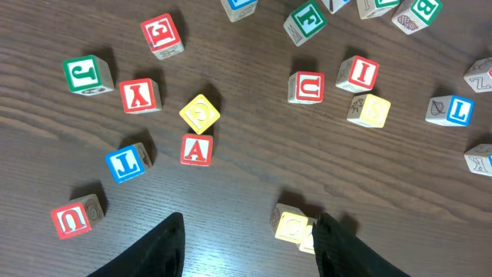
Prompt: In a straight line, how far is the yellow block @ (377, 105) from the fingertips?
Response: 23.7 centimeters

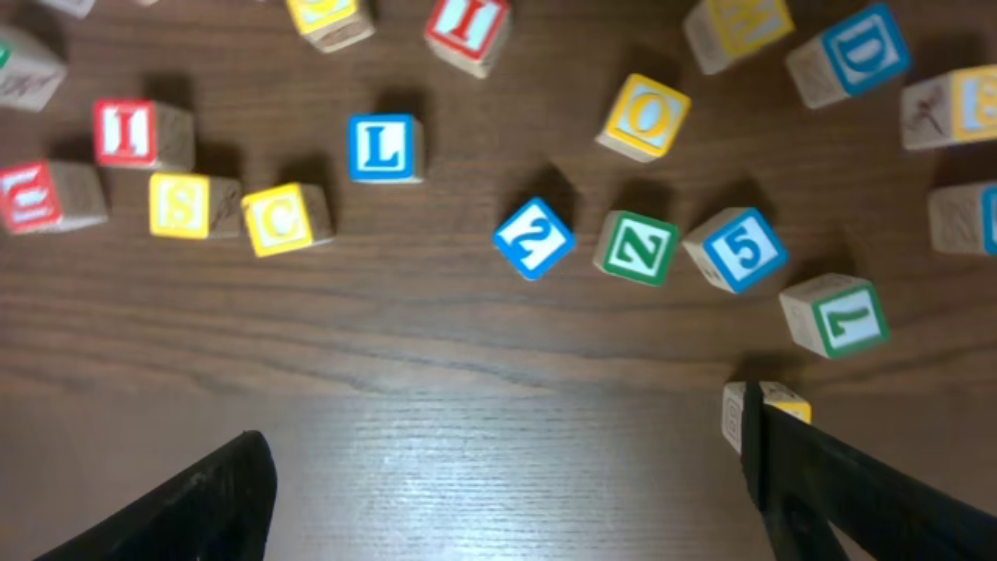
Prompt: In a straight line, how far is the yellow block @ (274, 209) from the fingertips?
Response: 19.5 centimeters

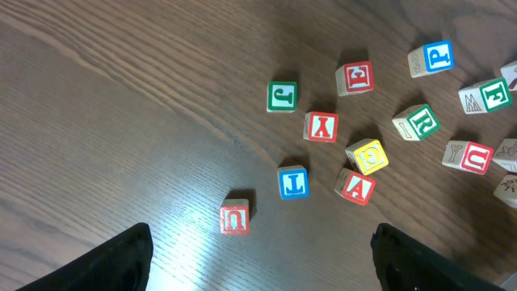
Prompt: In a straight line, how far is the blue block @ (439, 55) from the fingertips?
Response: 29.1 centimeters

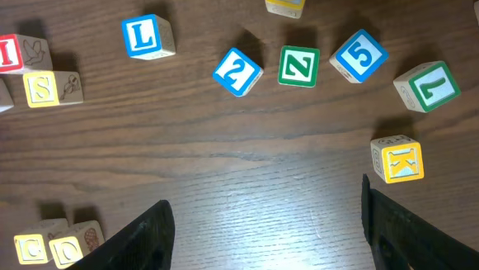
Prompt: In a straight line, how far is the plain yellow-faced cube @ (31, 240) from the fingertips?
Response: 28.3 centimeters

